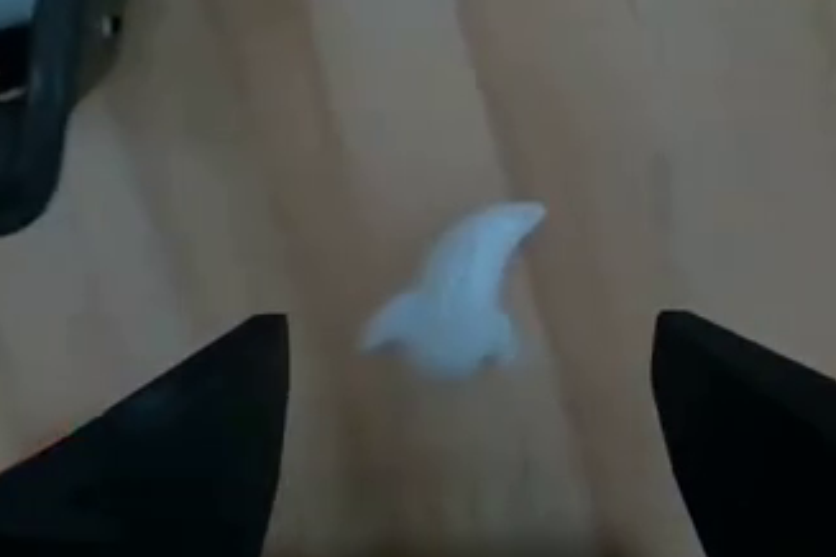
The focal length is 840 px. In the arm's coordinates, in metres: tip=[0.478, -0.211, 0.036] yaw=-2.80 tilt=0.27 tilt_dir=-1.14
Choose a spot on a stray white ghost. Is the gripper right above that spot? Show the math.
Stray white ghost: at (458, 295)
Spot straight below the gripper: (462, 299)
Offset right in the picture ≈ -0.001 m
Offset up in the picture ≈ 0.001 m
Picture right, in the arm's axes = (cos(yaw), sin(yaw)) = (cos(-2.80), sin(-2.80)) = (-0.942, -0.335)
Picture up, in the arm's axes = (-sin(yaw), cos(yaw)) = (0.335, -0.942)
Move = offset right * picture right + offset up * picture up = -0.001 * (-0.942, -0.335) + 0.001 * (0.335, -0.942) = (0.001, -0.001) m
Target = tip + move = (0.478, -0.211) + (0.001, -0.001) = (0.479, -0.212) m
Distance to move = sqrt(0.001^2 + (-0.001)^2) = 0.001 m
Lined up (within 0.02 m)? 0.001 < 0.02, so yes
